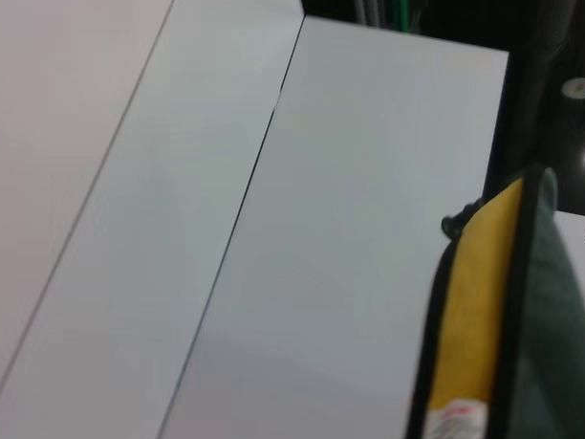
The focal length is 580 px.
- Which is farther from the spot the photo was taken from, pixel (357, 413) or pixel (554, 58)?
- Pixel (554, 58).
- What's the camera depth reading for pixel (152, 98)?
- 0.656 m.
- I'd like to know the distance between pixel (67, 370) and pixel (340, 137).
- 0.590 m.
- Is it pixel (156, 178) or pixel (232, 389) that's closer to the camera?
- Pixel (156, 178).
